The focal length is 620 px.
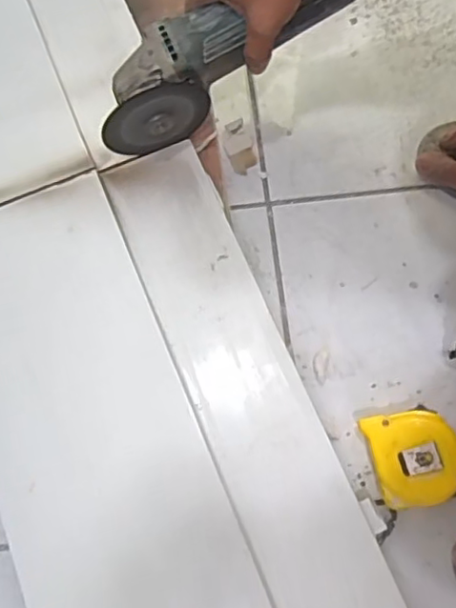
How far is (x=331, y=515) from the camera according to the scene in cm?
51.1

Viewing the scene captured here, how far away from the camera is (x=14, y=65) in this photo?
624 mm

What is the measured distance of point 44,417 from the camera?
531 millimetres

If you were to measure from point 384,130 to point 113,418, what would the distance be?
403 millimetres

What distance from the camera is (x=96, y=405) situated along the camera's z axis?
532mm

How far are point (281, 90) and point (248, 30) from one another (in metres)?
0.170

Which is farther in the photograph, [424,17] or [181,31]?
[424,17]

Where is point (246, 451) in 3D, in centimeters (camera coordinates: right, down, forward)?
(1.6, 12.4, 52.5)

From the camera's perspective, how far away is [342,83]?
66.4 cm

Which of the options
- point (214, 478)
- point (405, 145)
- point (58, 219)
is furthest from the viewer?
point (405, 145)

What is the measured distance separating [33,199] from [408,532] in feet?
1.476

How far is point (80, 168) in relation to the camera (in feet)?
1.915

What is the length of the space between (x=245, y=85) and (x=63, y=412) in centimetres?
38.9

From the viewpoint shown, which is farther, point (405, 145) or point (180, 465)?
point (405, 145)

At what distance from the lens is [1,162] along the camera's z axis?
1.932ft

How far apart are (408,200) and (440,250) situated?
2.38 inches

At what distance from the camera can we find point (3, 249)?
1.850 feet

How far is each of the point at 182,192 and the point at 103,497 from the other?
0.281 m

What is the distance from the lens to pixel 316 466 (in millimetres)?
525

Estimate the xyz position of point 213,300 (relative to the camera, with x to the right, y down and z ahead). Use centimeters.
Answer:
(-1.3, -0.3, 55.7)

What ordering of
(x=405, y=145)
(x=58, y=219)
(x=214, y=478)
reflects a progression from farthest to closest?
(x=405, y=145), (x=58, y=219), (x=214, y=478)

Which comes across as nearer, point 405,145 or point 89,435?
point 89,435

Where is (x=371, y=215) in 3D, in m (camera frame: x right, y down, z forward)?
(0.146, -0.090, 0.620)
